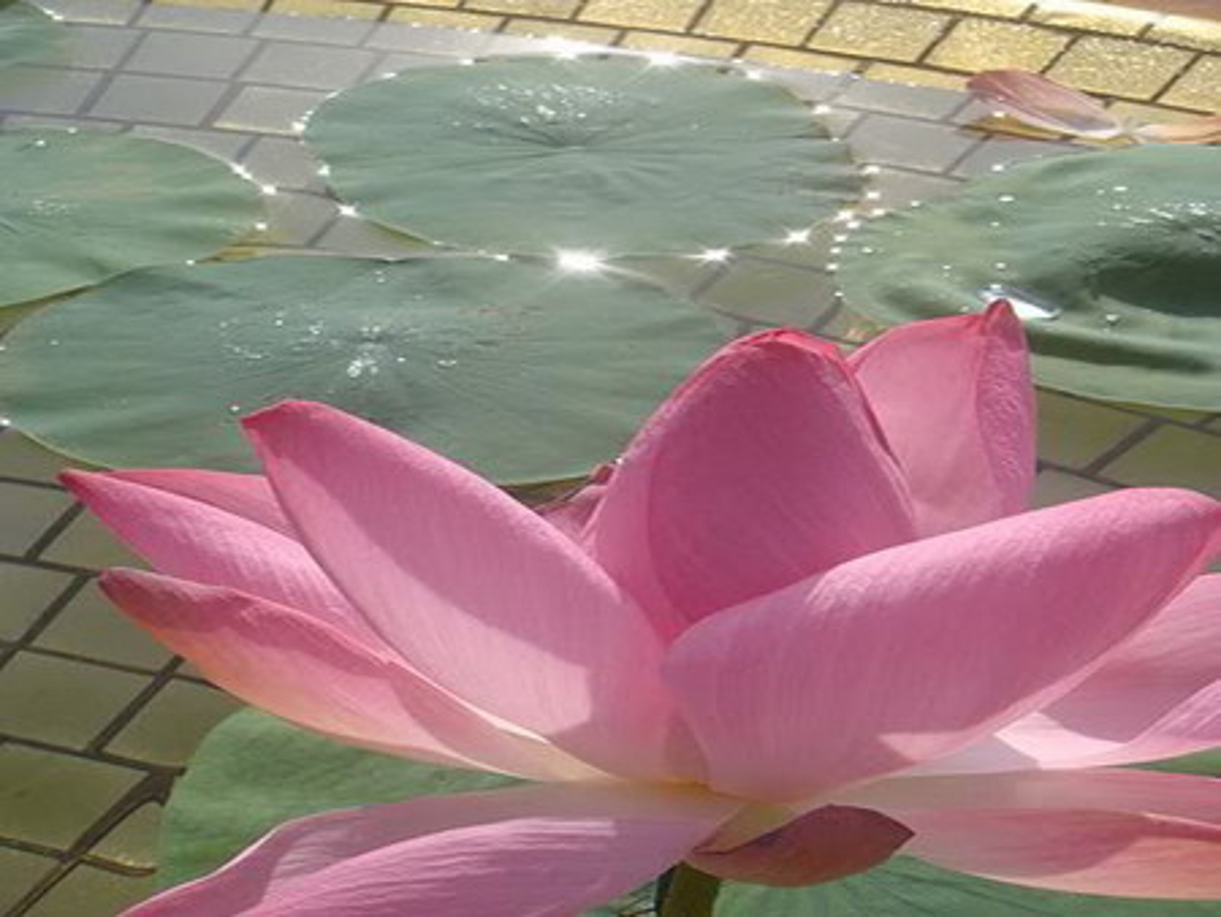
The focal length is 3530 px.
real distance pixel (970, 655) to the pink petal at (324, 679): 12cm
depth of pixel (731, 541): 63cm
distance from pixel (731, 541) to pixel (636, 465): 2cm
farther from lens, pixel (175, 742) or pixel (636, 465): pixel (175, 742)
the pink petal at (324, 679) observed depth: 64cm
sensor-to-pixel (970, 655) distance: 62cm
